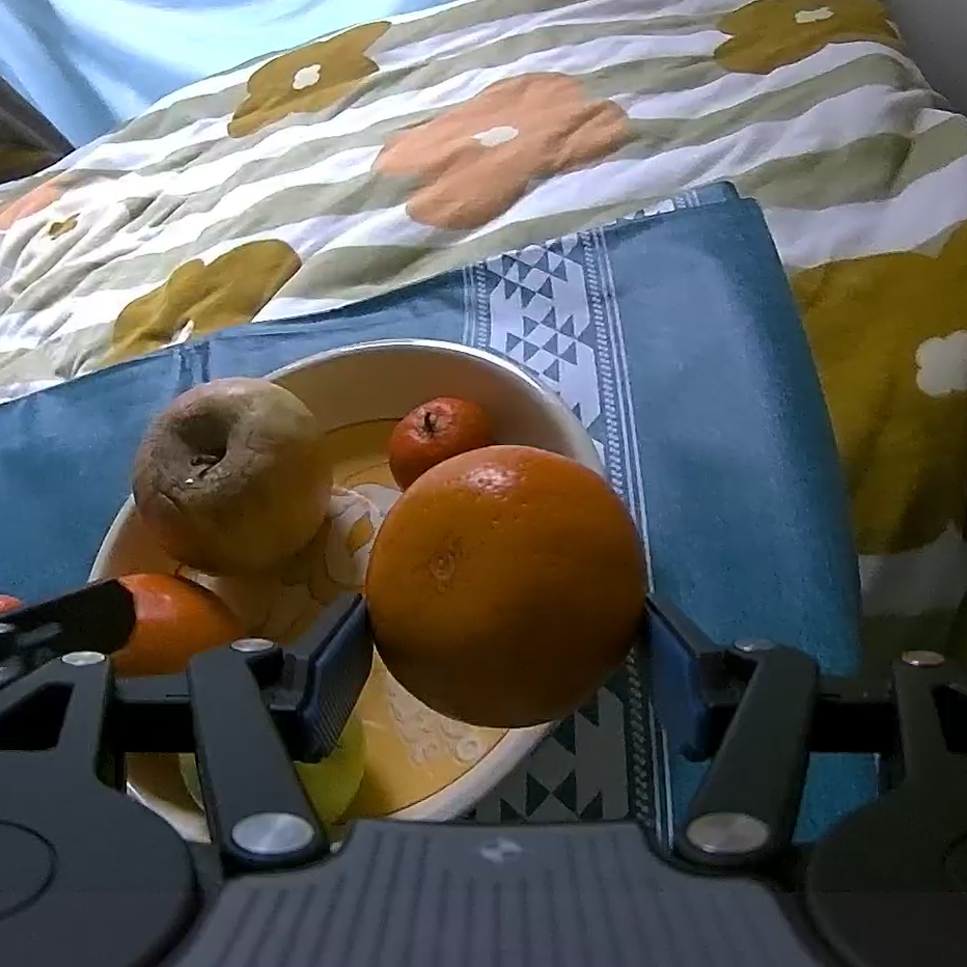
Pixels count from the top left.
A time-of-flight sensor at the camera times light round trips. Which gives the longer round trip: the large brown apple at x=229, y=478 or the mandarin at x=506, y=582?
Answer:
The large brown apple.
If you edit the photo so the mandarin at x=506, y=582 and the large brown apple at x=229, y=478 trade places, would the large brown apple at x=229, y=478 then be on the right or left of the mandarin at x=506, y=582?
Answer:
Right.
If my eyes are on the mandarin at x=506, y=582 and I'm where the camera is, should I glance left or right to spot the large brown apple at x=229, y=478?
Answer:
Left.
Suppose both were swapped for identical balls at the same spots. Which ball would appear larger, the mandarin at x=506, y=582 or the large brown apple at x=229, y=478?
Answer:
The mandarin.
